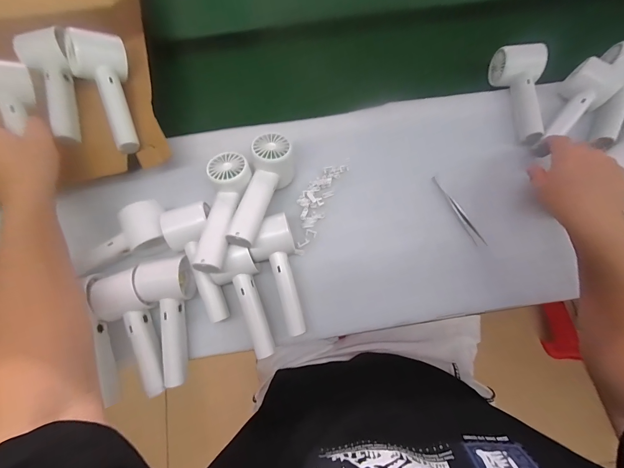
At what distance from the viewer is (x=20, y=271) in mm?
282

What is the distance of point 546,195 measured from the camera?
1.191 ft

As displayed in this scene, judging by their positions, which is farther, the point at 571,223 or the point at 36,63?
the point at 36,63

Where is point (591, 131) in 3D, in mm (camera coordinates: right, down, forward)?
(421, -155, 434)

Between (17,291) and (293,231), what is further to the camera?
(293,231)

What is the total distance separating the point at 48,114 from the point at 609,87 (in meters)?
0.763

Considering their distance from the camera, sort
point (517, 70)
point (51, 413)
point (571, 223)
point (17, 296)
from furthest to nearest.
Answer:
point (517, 70) → point (571, 223) → point (17, 296) → point (51, 413)

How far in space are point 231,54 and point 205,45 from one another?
0.048 m

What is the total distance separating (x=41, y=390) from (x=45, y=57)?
40.5 centimetres

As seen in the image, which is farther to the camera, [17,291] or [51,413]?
[17,291]

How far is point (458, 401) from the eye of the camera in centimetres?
47.2

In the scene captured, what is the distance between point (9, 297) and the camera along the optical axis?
0.269 meters

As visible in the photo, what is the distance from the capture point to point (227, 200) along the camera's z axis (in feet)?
1.234

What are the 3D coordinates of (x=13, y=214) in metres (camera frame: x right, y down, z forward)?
(-0.302, -0.020, 0.290)

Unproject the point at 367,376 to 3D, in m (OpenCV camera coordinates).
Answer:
(0.110, 0.281, 0.568)

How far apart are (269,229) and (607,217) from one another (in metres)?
0.375

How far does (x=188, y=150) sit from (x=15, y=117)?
0.641 ft

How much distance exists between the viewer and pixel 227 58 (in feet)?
1.809

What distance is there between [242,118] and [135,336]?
0.437 metres

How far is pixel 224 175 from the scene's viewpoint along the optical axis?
0.367m

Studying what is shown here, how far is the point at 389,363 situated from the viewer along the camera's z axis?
55.9 cm

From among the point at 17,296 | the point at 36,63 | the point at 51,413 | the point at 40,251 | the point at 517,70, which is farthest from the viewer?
the point at 517,70

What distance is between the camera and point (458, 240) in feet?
1.405
